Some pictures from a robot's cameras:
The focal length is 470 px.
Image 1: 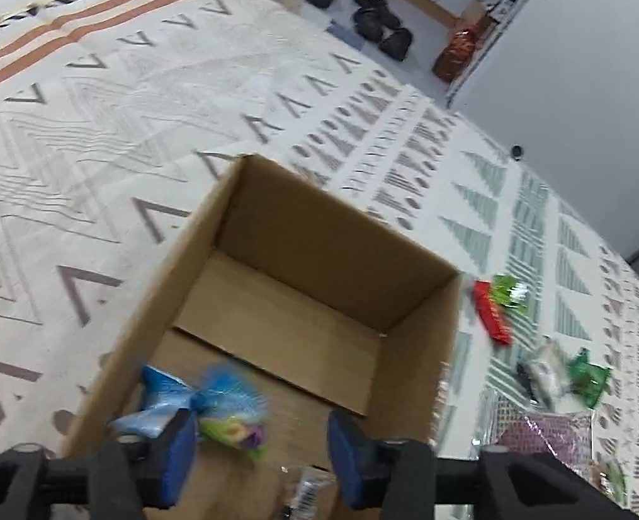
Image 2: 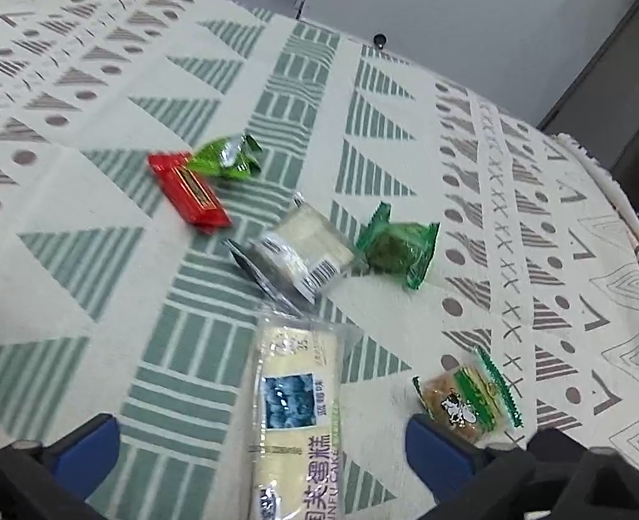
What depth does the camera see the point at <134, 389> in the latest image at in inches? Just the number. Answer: 8.4
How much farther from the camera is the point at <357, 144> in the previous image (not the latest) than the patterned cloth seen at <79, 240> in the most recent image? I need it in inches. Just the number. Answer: 10.2
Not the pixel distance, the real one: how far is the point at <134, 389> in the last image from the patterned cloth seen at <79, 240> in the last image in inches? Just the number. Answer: 3.9
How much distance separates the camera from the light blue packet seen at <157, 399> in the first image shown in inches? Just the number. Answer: 9.0
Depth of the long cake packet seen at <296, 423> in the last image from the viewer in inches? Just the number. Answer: 8.2
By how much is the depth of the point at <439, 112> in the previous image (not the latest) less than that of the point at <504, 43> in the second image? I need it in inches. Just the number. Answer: 27.5
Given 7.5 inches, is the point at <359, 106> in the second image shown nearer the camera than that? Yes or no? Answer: no
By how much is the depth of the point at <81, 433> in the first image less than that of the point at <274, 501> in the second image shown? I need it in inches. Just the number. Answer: 1.1
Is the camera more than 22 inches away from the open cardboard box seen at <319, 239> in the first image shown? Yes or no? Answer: no
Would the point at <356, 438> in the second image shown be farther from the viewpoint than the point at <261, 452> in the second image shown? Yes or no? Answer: yes
